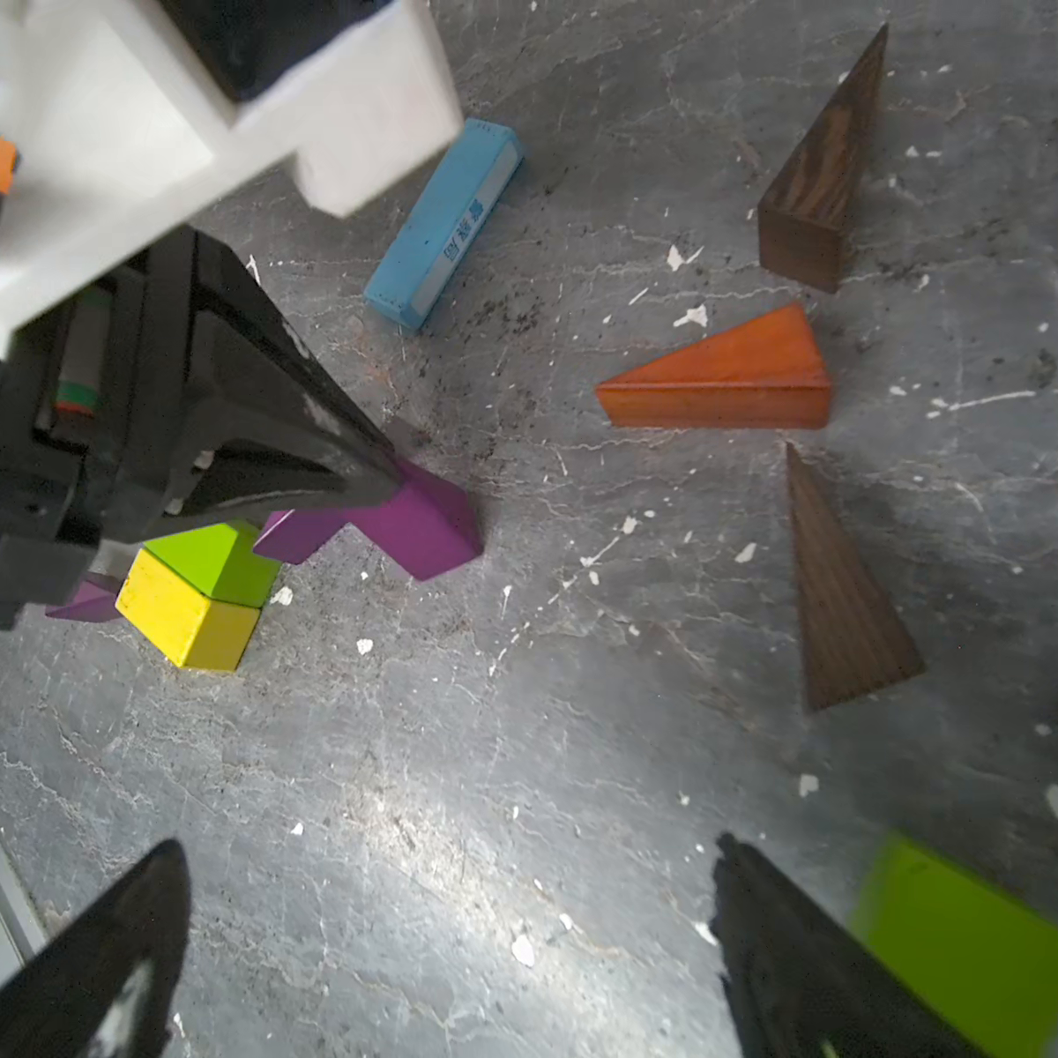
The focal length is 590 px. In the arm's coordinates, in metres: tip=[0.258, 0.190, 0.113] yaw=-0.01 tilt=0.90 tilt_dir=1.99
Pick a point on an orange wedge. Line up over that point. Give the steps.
Orange wedge: pixel (723, 376)
Where the gripper would land: (618, 812)
Offset right in the picture ≈ 0.046 m
Offset up in the picture ≈ 0.109 m
Picture right, in the arm's axes = (cos(yaw), sin(yaw)) = (cos(-0.01), sin(-0.01)) = (1.000, -0.010)
Picture up, in the arm's axes = (-sin(yaw), cos(yaw)) = (0.010, 1.000)
Move = offset right × picture right + offset up × picture up = 0.046 × (1.000, -0.010) + 0.109 × (0.010, 1.000) = (0.047, 0.109) m
Target = tip + move = (0.258, 0.190) + (0.047, 0.109) = (0.305, 0.299) m
Length of the move = √(0.047² + 0.109²) = 0.119 m
Lined up already (within 0.02 m)? 0.119 ≥ 0.02, so no
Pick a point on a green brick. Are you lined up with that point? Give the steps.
Green brick: pixel (965, 952)
Where the gripper would land: (618, 812)
Offset right in the picture ≈ 0.074 m
Offset up in the picture ≈ -0.018 m
Picture right, in the arm's axes = (cos(yaw), sin(yaw)) = (cos(-0.01), sin(-0.01)) = (1.000, -0.010)
Picture up, in the arm's axes = (-sin(yaw), cos(yaw)) = (0.010, 1.000)
Move = offset right × picture right + offset up × picture up = 0.074 × (1.000, -0.010) + (-0.018) × (0.010, 1.000) = (0.074, -0.019) m
Target = tip + move = (0.258, 0.190) + (0.074, -0.019) = (0.332, 0.171) m
Length of the move = √(0.074² + (-0.019)²) = 0.076 m
Lined up (within 0.02 m)? 0.076 ≥ 0.02, so no
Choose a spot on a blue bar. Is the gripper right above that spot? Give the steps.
Blue bar: pixel (443, 226)
Where the gripper would land: (618, 812)
Offset right in the picture ≈ -0.053 m
Offset up in the picture ≈ 0.213 m
Picture right, in the arm's axes = (cos(yaw), sin(yaw)) = (cos(-0.01), sin(-0.01)) = (1.000, -0.010)
Picture up, in the arm's axes = (-sin(yaw), cos(yaw)) = (0.010, 1.000)
Move = offset right × picture right + offset up × picture up = -0.053 × (1.000, -0.010) + 0.213 × (0.010, 1.000) = (-0.051, 0.214) m
Target = tip + move = (0.258, 0.190) + (-0.051, 0.214) = (0.207, 0.404) m
Length of the move = √((-0.051)² + 0.214²) = 0.220 m
Lined up (within 0.02 m)? 0.220 ≥ 0.02, so no
